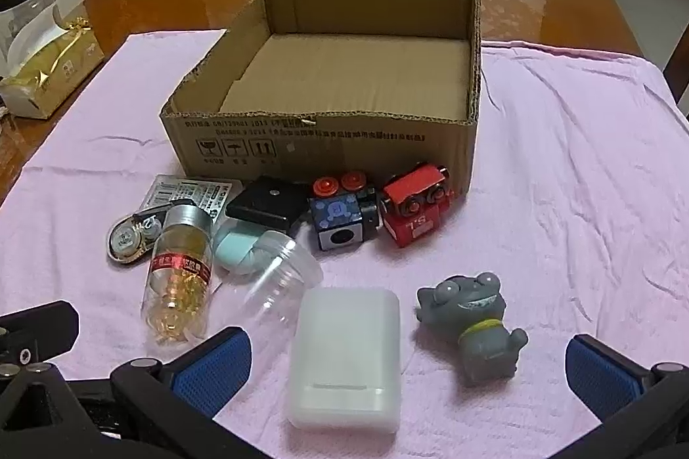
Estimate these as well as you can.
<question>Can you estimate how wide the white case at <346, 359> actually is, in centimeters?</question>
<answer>6.6 cm</answer>
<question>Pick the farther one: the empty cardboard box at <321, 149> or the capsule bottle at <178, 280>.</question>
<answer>the empty cardboard box</answer>
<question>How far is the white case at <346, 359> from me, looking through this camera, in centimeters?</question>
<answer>26.5 cm</answer>
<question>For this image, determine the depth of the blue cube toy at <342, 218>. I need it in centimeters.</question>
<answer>34.7 cm</answer>
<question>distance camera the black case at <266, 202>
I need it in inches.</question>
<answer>13.9 in</answer>
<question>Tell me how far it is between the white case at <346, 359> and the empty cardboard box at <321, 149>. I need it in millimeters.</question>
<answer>167 mm</answer>
